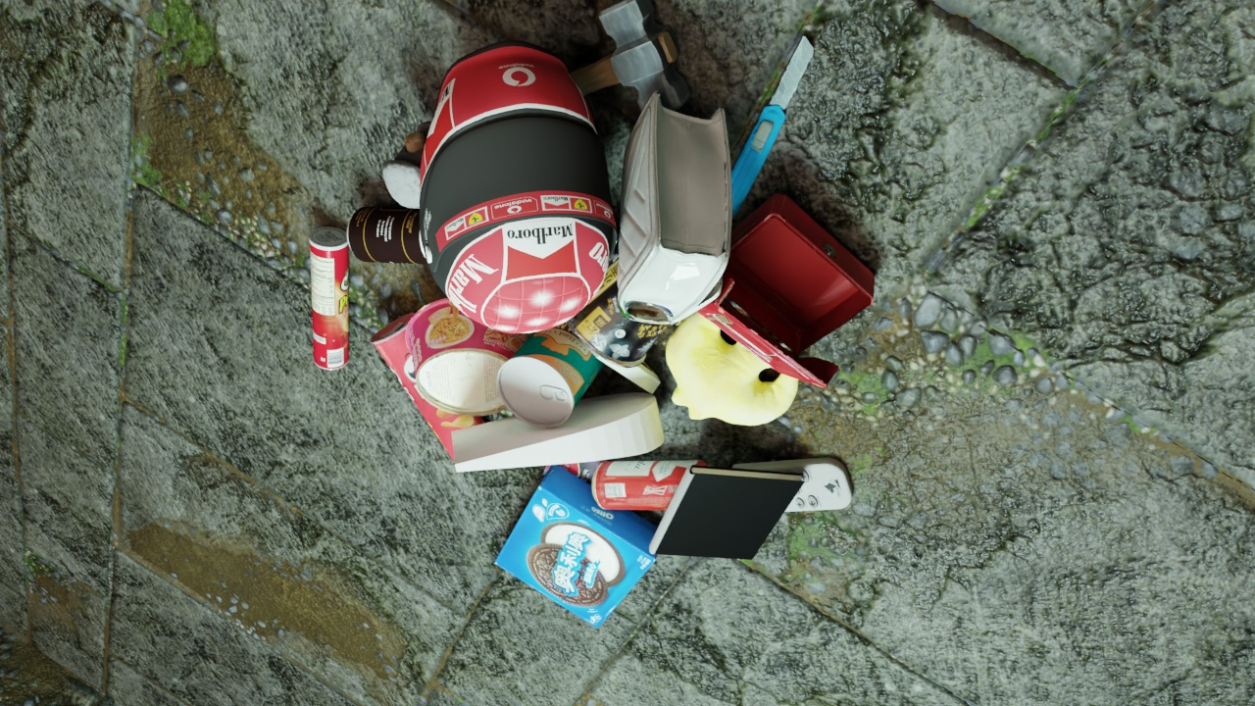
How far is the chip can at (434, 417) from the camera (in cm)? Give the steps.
Edges: (373, 335), (455, 456)
True size across the line of sight ≈ 20.7 cm
Size in the image = sqrt((455 - 373)^2 + (456 - 335)^2) = 146 px
Focal length ≈ 900 px
Depth = focal length * true size / size in the image = 900 * 20.7 / 146 = 127.6 cm
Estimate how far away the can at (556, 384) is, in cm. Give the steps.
Edges: (582, 342), (513, 414)
True size across the line of sight ≈ 12.4 cm
Size in the image = sqrt((582 - 513)^2 + (414 - 342)^2) = 100 px
Depth = focal length * true size / size in the image = 900 * 12.4 / 100 = 111.6 cm
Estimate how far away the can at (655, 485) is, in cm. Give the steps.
Edges: (597, 466), (704, 465)
True size across the line of sight ≈ 14.6 cm
Size in the image = sqrt((704 - 597)^2 + (466 - 465)^2) = 107 px
Depth = focal length * true size / size in the image = 900 * 14.6 / 107 = 122.8 cm
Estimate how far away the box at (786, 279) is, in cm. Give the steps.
Edges: (735, 227), (854, 316)
True size across the line of sight ≈ 15.9 cm
Size in the image = sqrt((854 - 735)^2 + (316 - 227)^2) = 149 px
Depth = focal length * true size / size in the image = 900 * 15.9 / 149 = 96.0 cm
